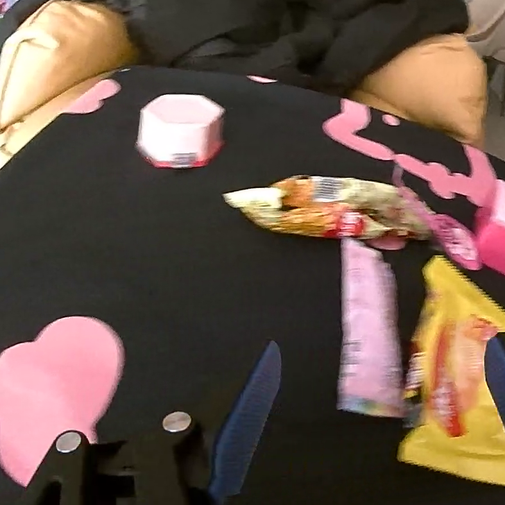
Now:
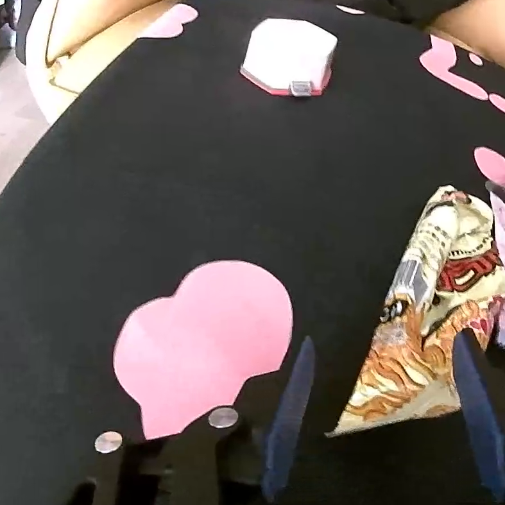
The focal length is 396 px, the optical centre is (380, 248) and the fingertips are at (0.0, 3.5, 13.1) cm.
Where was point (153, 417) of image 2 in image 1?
[7, 439]
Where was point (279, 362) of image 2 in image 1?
[103, 406]
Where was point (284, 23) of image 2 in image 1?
[176, 99]
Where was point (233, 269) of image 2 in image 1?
[79, 324]
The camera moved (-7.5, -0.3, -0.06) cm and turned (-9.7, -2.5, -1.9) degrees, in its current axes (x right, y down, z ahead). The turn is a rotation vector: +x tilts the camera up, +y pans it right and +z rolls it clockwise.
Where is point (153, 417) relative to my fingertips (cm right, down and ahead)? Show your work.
In image 1: (7, 439)
Lens distortion: too large to triangulate
Depth by eye ≈ 11.1 cm
Right of the camera ≈ -7.9 cm
Down from the camera ≈ 5.8 cm
From the fingertips = (right, down, depth) − fingertips = (-7.9, 5.8, 11.1) − (0.0, 3.5, 13.1) = (-7.9, 2.3, -2.0) cm
If I closed now, would that point be between the fingertips? no
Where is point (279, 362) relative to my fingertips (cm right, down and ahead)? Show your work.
In image 1: (103, 406)
Lens distortion: too large to triangulate
Depth by eye ≈ 14.2 cm
Right of the camera ≈ -3.8 cm
Down from the camera ≈ 4.3 cm
From the fingertips = (right, down, depth) − fingertips = (-3.8, 4.3, 14.2) − (0.0, 3.5, 13.1) = (-3.8, 0.8, 1.1) cm
If I closed now, would that point be between the fingertips? maybe
